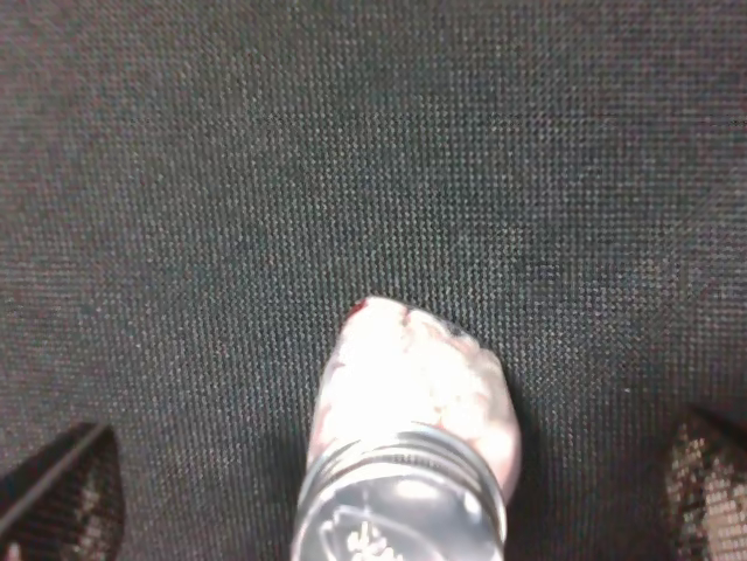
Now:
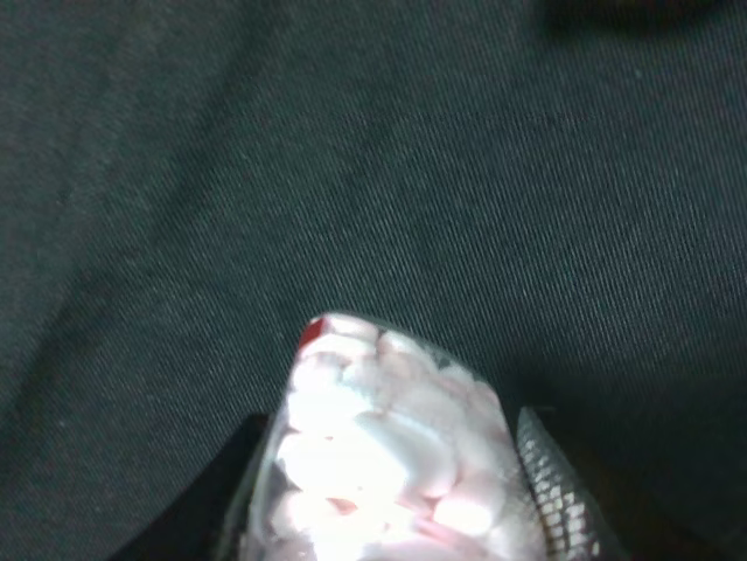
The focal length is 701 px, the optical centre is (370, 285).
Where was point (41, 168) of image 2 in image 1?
out of view
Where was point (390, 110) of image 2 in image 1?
out of view
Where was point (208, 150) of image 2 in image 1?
out of view
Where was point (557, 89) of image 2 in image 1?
out of view
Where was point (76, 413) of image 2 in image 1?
out of view
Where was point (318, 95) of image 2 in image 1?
out of view
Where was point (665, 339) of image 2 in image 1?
out of view
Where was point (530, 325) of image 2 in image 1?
out of view
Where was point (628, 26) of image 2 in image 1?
out of view
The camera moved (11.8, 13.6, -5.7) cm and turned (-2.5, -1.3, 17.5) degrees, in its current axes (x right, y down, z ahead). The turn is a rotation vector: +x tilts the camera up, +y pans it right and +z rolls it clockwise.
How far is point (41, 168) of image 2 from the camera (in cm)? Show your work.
In image 1: out of view, so can't triangulate
Depth ≈ 26.6 cm
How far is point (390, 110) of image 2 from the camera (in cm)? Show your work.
In image 1: out of view, so can't triangulate
Depth ≈ 25.8 cm
